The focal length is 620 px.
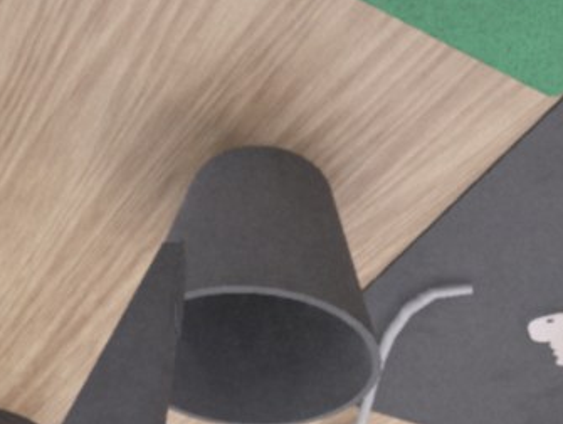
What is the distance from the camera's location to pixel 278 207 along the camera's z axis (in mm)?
215

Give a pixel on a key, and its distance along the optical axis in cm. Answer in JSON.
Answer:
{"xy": [553, 330], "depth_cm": 32.4}

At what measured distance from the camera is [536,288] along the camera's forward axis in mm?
306

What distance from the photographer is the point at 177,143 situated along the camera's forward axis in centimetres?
24.9

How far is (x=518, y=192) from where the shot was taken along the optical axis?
0.261m

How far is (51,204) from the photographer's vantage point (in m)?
0.275

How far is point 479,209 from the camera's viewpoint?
0.880 feet

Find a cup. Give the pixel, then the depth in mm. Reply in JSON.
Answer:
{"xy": [259, 339], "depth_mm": 263}

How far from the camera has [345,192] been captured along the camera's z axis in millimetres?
266

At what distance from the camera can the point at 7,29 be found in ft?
0.699
